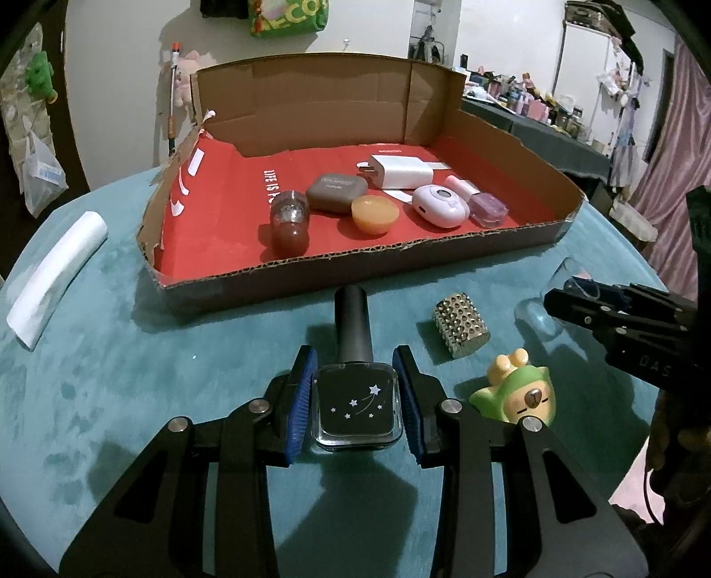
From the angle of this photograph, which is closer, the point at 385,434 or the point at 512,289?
the point at 385,434

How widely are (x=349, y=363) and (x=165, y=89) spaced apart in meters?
1.401

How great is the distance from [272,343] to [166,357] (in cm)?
6.7

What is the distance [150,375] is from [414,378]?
0.144 m

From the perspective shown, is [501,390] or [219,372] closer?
[501,390]

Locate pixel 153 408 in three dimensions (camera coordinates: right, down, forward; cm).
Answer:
(-10.9, 6.8, 10.8)

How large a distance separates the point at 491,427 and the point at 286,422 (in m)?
0.062

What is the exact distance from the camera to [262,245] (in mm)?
199

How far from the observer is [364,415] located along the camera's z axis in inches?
3.72

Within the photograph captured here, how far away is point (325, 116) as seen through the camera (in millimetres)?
317

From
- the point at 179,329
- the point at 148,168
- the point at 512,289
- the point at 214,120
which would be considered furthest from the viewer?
the point at 148,168

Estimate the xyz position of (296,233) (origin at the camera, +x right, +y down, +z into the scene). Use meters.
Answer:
(-0.038, -0.033, 0.177)

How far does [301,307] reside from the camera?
6.49 inches

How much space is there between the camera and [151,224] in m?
0.118

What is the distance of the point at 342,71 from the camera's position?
0.276 meters

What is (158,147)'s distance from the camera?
956mm

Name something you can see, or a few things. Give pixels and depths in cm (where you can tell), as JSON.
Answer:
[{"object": "studded gold cylinder", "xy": [461, 330], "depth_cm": 14.0}, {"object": "green-and-yellow animal figurine", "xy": [515, 391], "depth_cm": 10.3}, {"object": "square black nail-polish bottle", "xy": [355, 407], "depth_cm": 9.6}, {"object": "teal plush tabletop", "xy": [110, 356]}, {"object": "white charger", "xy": [400, 170], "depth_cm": 25.5}]

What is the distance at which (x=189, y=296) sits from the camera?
13.0cm
